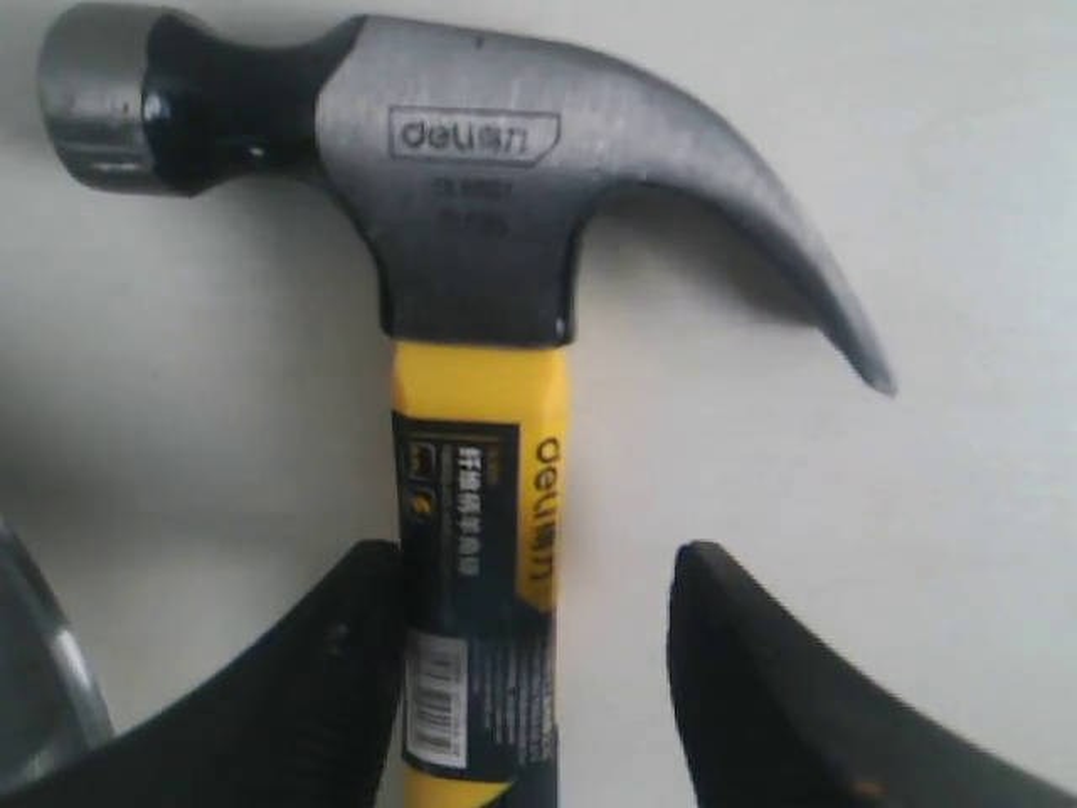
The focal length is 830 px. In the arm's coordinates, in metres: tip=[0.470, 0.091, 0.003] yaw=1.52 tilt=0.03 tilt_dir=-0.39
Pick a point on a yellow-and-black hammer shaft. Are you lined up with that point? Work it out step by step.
Yellow-and-black hammer shaft: at (480, 413)
Going straight down, the gripper lands at: (546, 596)
Error right in the picture ≈ -0.010 m
Error up in the picture ≈ 0.030 m
Picture right, in the arm's axes = (cos(yaw), sin(yaw)) = (cos(1.52), sin(1.52)) = (0.051, 0.999)
Picture up, in the arm's axes = (-sin(yaw), cos(yaw)) = (-0.999, 0.051)
Move = error right * picture right + error up * picture up = -0.010 * (0.051, 0.999) + 0.030 * (-0.999, 0.051) = (-0.030, -0.008) m
New position = tip + move = (0.470, 0.091) + (-0.030, -0.008) = (0.440, 0.083) m
Distance to move = sqrt((-0.030)^2 + (-0.008)^2) = 0.031 m
Lined up (within 0.02 m)? 0.031 >= 0.02, so no
